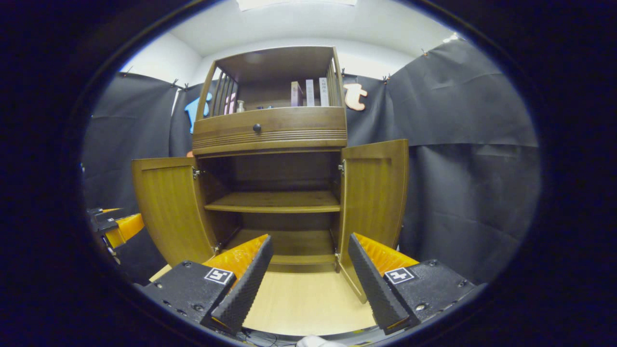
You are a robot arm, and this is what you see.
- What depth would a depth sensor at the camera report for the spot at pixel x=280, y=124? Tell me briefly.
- Roughly 48.4 cm.
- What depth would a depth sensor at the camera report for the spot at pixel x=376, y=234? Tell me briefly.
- Roughly 32.3 cm.
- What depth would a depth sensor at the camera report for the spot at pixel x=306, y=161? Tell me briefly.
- Roughly 89.9 cm.
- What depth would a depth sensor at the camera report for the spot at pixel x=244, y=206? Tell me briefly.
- Roughly 55.6 cm.
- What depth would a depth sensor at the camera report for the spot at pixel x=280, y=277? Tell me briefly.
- Roughly 56.3 cm.
